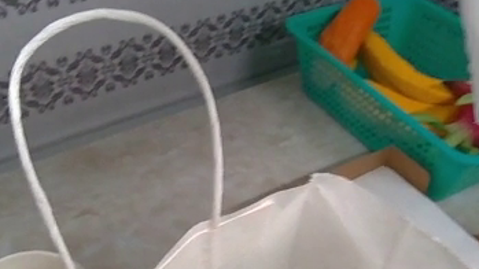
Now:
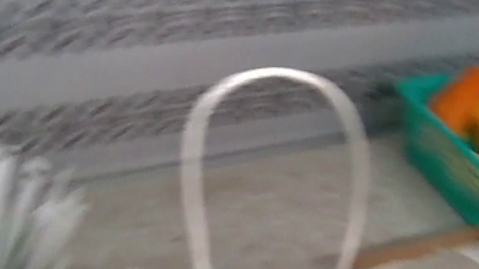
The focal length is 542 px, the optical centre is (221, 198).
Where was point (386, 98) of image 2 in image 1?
[276, 38]
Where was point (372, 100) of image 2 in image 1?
[262, 43]
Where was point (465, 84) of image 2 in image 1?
[349, 13]
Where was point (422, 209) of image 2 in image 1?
[324, 143]
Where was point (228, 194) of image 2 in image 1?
[130, 159]
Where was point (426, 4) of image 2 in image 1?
out of view
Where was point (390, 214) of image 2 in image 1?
[294, 153]
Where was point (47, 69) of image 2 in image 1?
out of view
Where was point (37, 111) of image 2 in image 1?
out of view
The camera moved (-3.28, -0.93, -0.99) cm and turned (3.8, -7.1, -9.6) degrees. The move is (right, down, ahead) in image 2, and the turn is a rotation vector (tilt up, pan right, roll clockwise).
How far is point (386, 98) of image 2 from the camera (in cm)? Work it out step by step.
Same point in image 1: (276, 38)
Lens distortion: small
Corrected for the turn = (276, 38) rotated by (-3.8, 7.1, 9.6) degrees = (367, 90)
Parallax in x = 367 - 386 = -19 px
Pixels from centre = 367 - 221 = 146 px
Depth = (focal length * move right - pixels from centre * move ahead) / parallax = (542 * (-3.28) - 146 * (-0.99)) / (-19) = (-1777.76 - (-144.54)) / (-19) = -1633.22 / (-19) = 86.0 cm
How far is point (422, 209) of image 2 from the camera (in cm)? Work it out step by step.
Same point in image 1: (324, 143)
Lens distortion: small
Corrected for the turn = (324, 143) rotated by (-3.8, 7.1, 9.6) degrees = (400, 202)
Parallax in x = 400 - 422 = -22 px
Pixels from centre = 400 - 221 = 179 px
Depth = (focal length * move right - pixels from centre * move ahead) / parallax = (542 * (-3.28) - 179 * (-0.99)) / (-22) = (-1777.76 - (-177.21)) / (-22) = -1600.55 / (-22) = 72.8 cm
